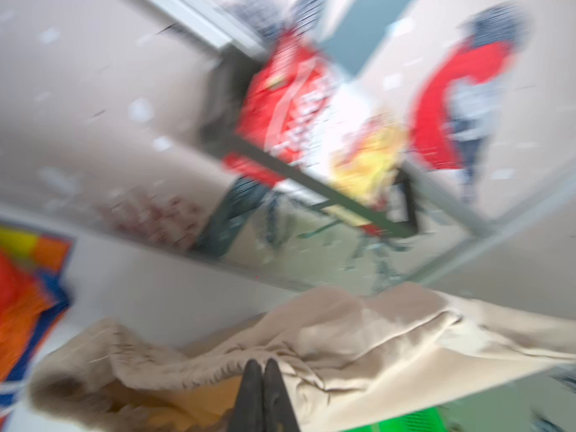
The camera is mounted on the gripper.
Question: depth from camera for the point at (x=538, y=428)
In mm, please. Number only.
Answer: 640

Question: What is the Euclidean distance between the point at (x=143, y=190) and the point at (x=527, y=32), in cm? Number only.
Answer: 69.9

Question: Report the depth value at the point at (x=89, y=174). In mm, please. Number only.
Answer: 471

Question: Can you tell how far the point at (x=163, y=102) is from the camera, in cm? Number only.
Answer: 42.6

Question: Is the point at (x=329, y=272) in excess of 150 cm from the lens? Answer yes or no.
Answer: No

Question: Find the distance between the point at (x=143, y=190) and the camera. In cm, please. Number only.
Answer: 52.2

